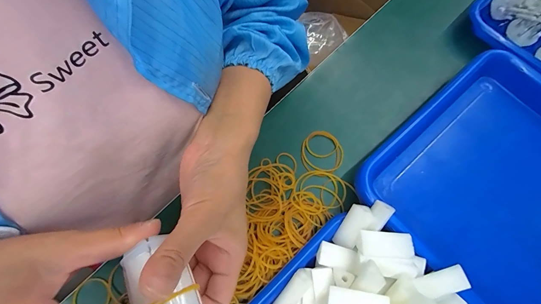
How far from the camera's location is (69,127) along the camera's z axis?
0.173 m

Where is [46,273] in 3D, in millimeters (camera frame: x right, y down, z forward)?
(-126, 69, 153)

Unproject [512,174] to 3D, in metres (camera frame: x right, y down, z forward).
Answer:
(0.269, 0.025, 0.303)

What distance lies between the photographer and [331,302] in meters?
0.210

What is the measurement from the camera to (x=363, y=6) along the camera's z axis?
655 mm

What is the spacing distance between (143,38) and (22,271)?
0.491 feet

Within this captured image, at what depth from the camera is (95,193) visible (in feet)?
0.700

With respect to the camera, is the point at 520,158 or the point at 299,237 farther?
the point at 520,158

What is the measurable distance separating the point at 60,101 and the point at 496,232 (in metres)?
0.424

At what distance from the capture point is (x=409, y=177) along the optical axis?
289mm

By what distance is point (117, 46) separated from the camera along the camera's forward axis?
17.0 centimetres

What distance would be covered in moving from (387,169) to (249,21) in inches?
8.15

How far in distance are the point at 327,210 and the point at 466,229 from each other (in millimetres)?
166

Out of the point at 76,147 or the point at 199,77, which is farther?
the point at 199,77

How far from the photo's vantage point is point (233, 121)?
22.1cm

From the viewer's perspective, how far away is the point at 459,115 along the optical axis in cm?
30.9

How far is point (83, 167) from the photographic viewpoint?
0.194m

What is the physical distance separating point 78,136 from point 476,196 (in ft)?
1.244

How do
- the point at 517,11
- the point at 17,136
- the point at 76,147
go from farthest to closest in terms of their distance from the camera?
the point at 517,11, the point at 76,147, the point at 17,136

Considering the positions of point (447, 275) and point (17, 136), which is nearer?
point (17, 136)

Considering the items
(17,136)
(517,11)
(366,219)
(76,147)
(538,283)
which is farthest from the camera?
(517,11)

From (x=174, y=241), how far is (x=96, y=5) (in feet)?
0.446

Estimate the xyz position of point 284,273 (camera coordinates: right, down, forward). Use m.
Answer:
(0.013, 0.108, 0.243)
